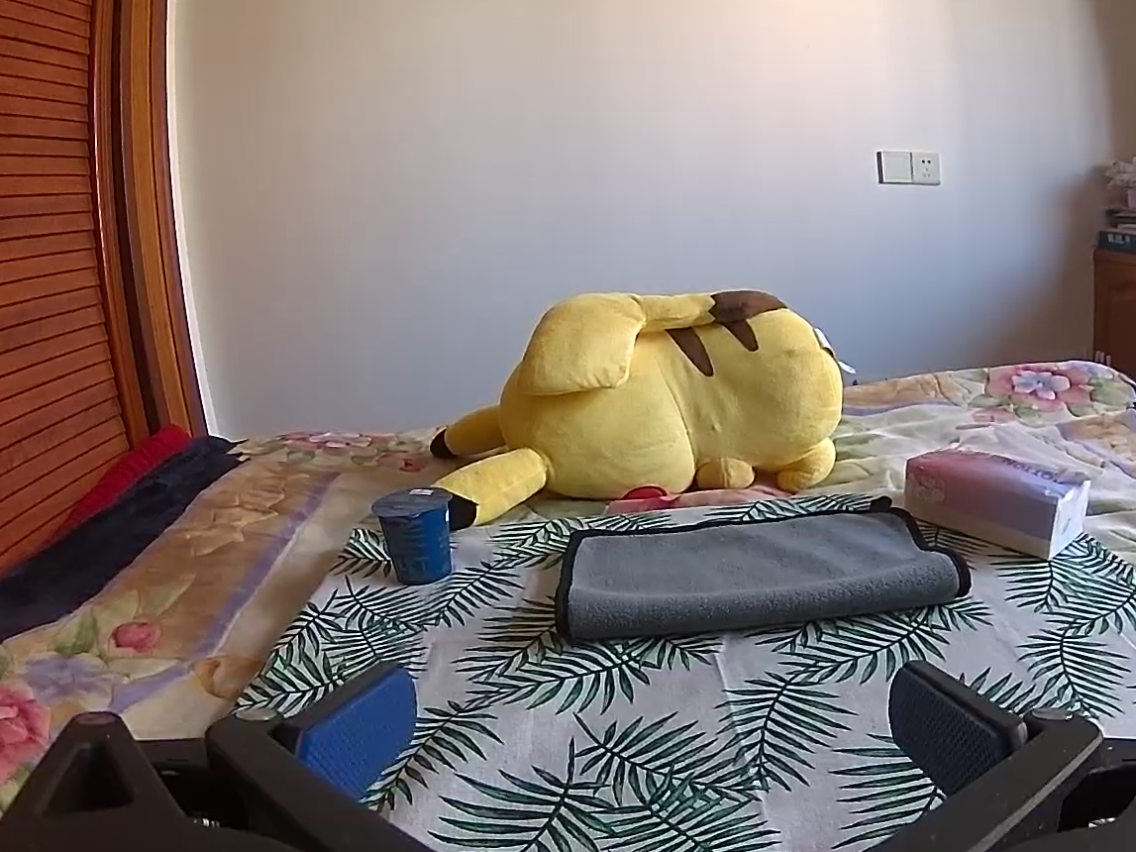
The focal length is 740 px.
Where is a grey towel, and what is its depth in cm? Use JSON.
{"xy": [807, 569], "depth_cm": 54.2}
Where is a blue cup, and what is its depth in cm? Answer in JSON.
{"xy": [411, 519], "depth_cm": 55.9}
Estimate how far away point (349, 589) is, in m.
0.567
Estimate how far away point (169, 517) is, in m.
0.684
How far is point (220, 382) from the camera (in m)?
1.748
